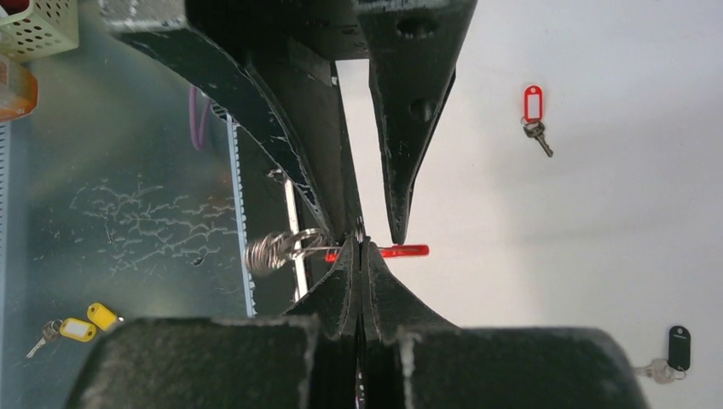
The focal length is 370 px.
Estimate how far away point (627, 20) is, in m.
0.494
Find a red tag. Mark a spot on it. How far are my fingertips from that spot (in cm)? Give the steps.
Where the fingertips would meet: at (360, 246), depth ~ 14.9 cm
Red tag: at (533, 93), depth ~ 47.4 cm
Ahead = object depth - fingertip depth = 47.4 - 14.9 = 32.5 cm
Right of the fingertips ~ 22.0 cm
Down from the fingertips ~ -16.1 cm
Total distance = sqrt(ahead**2 + right**2 + down**2) = sqrt(32.5**2 + 22.0**2 + (-16.1)**2) = 42.4 cm
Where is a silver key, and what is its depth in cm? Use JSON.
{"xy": [51, 328], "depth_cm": 47.6}
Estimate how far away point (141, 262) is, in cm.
48.3
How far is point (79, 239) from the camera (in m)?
0.498
